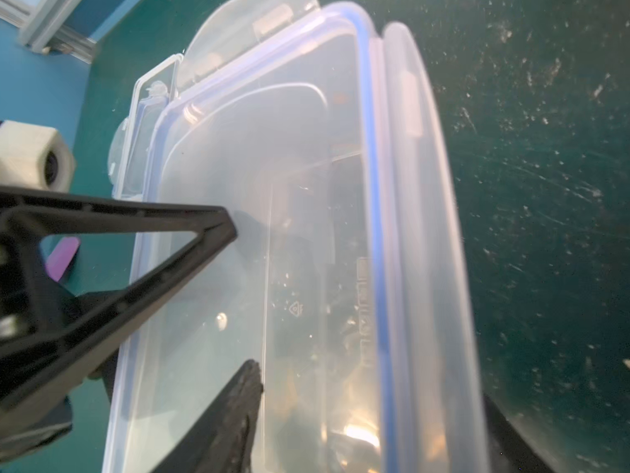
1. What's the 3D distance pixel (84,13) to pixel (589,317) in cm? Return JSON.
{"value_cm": 80.5}
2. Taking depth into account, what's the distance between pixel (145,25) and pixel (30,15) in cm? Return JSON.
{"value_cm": 24.6}
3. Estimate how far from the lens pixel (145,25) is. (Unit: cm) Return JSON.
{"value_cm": 47.4}
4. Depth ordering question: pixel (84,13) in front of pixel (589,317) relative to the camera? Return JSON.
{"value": false}
